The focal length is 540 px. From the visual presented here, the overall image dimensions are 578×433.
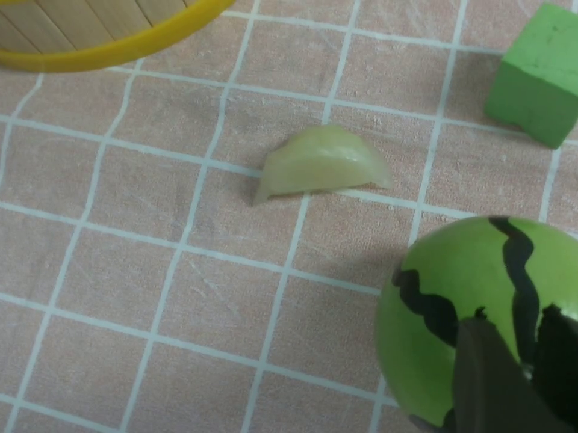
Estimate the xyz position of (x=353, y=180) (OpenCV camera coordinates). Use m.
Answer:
(0.027, -0.015, 0.227)

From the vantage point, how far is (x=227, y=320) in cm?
22.8

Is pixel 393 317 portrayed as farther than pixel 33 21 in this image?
No

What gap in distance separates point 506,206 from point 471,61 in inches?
2.74

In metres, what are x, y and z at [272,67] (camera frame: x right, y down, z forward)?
(-0.008, -0.071, 0.260)

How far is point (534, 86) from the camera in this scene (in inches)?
8.07

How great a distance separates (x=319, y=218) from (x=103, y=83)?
0.127m

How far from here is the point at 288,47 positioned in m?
0.262

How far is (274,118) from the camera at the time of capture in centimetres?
25.2

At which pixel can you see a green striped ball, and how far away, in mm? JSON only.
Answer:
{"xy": [473, 282], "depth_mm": 149}

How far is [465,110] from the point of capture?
0.239 m

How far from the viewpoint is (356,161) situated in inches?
8.68

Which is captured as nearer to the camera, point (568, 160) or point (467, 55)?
point (568, 160)

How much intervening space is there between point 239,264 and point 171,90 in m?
0.093

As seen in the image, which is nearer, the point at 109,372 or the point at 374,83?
the point at 109,372

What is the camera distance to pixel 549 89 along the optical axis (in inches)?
7.94

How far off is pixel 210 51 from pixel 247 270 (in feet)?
0.362

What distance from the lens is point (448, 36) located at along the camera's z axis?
0.826ft

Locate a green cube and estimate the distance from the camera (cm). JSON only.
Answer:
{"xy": [554, 72], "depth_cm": 20.0}
